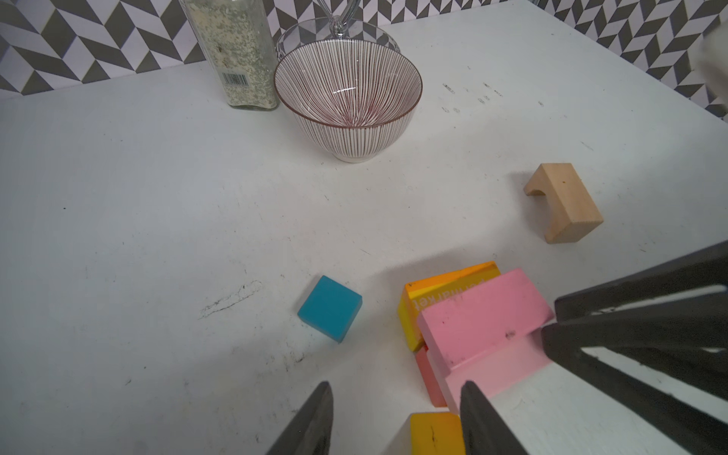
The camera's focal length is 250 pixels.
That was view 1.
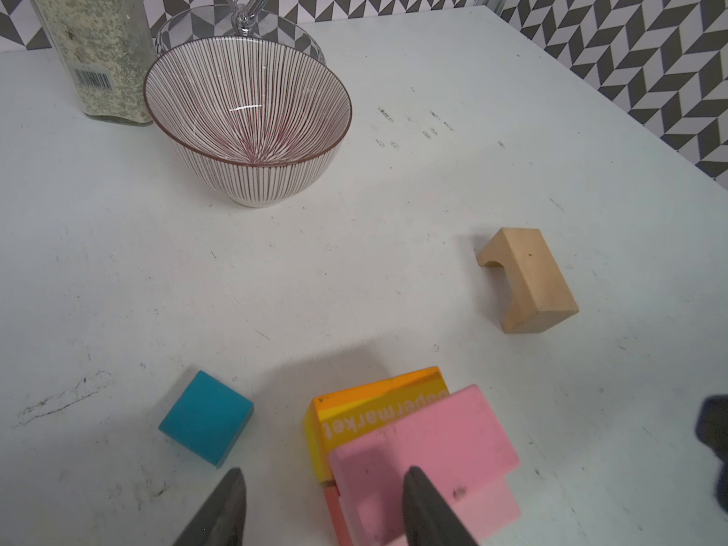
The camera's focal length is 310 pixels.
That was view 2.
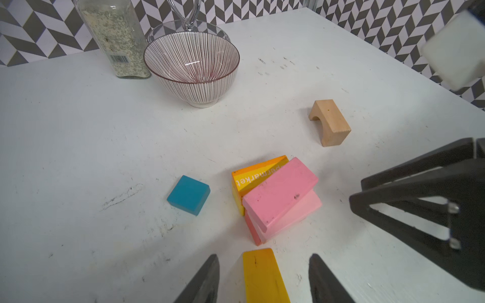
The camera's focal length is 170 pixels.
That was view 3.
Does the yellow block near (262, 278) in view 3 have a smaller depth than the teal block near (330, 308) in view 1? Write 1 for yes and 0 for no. 1
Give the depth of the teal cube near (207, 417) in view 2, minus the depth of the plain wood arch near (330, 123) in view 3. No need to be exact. -3 in
